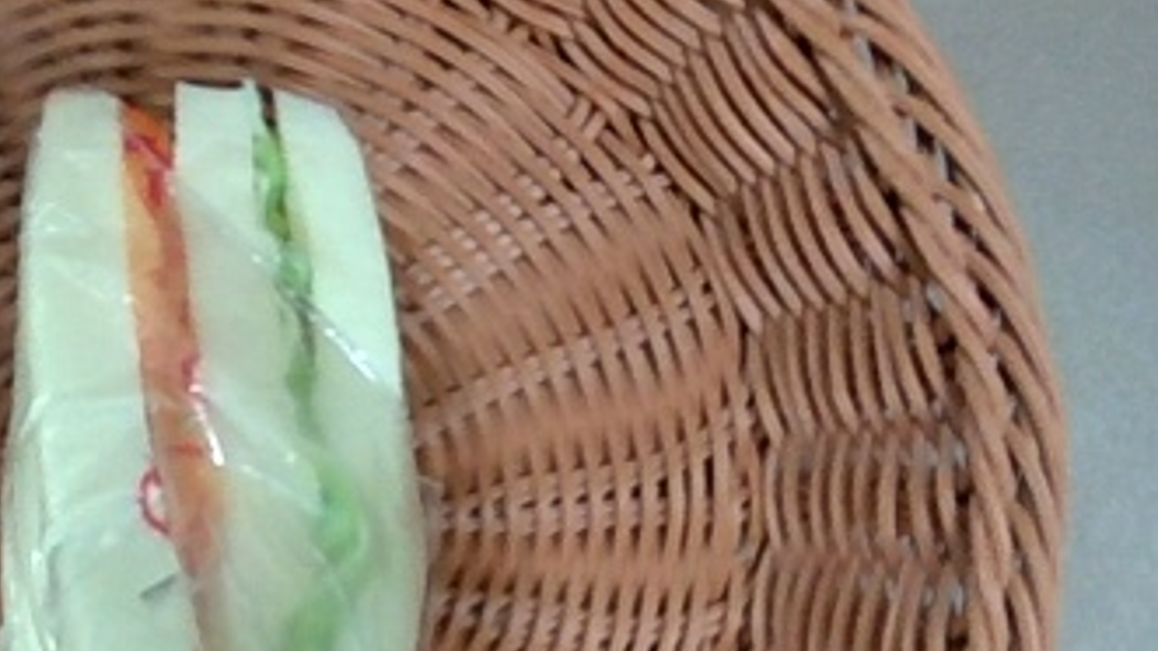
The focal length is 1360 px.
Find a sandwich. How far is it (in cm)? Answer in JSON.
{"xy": [211, 533], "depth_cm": 14.9}
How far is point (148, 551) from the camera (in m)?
0.15
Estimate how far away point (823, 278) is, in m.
0.22
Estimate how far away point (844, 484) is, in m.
0.23
